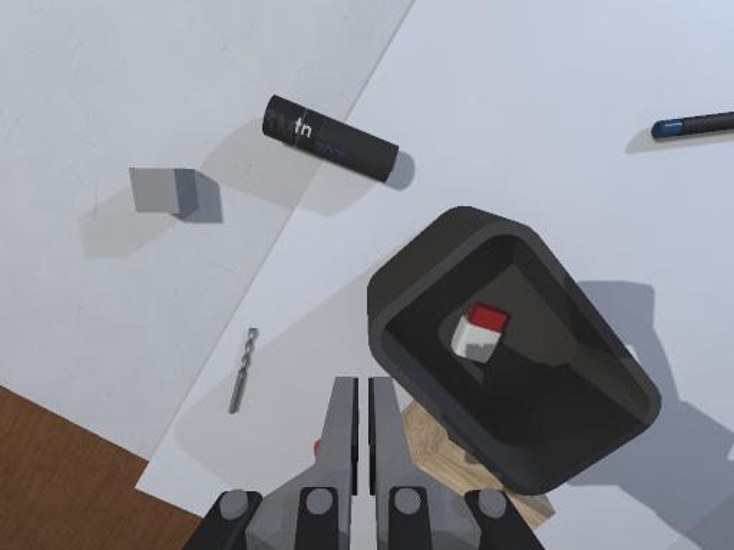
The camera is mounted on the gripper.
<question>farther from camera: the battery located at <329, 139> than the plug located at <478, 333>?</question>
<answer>No.</answer>
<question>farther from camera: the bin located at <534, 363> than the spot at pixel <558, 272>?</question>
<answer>Yes.</answer>
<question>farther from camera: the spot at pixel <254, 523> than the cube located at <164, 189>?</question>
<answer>No.</answer>
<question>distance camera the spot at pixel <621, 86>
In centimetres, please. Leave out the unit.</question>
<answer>19.2</answer>
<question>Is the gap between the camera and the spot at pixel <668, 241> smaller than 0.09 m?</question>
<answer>No.</answer>
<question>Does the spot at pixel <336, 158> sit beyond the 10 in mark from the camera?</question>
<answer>No.</answer>
